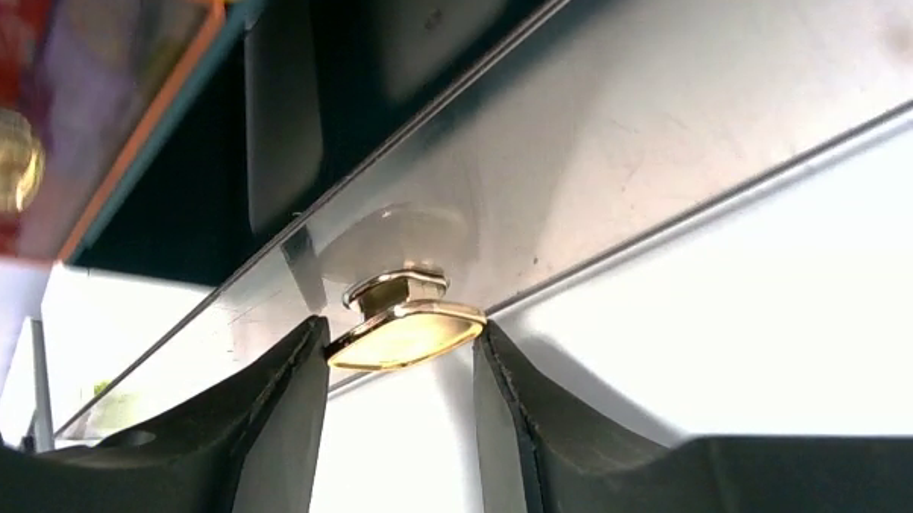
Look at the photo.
Operator: Side offset from my fingertips to the brass knob located at (413, 327)?
Robot: Right 0.003 m
